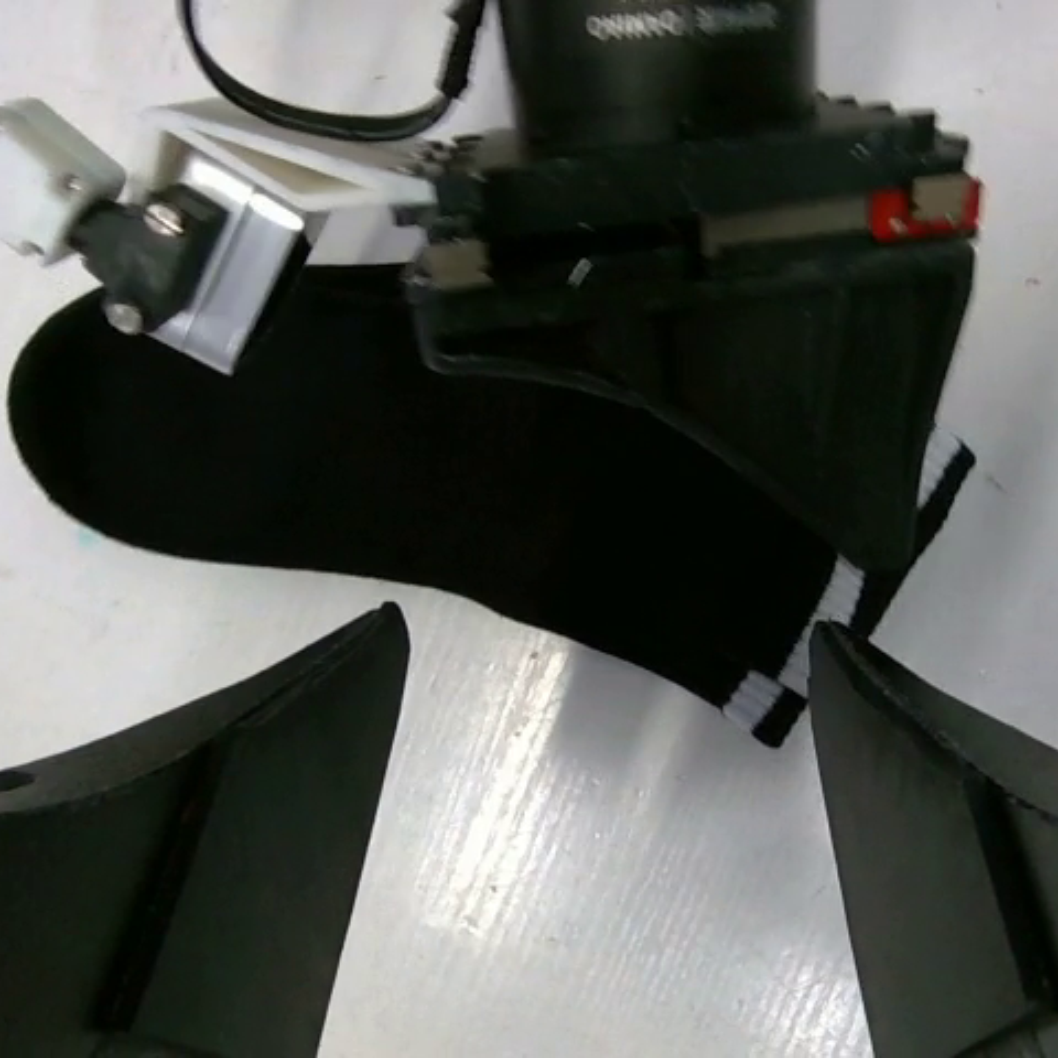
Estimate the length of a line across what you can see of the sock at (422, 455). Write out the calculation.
True span ≈ 24.9 cm
Edge pixels: (36, 335), (886, 601)
Span in the image = √((886 - 36)² + (601 - 335)²) = 891 px
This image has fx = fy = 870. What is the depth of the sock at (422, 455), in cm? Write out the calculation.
Distance = focal length · true span / span in the image = 870 · 24.9 / 891 = 24.3 cm
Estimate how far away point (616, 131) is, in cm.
13.9
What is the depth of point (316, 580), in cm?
24.6
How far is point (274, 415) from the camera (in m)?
0.25
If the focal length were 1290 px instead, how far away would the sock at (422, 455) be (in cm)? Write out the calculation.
Distance = focal length · true span / span in the image = 1290 · 24.9 / 891 = 36.1 cm
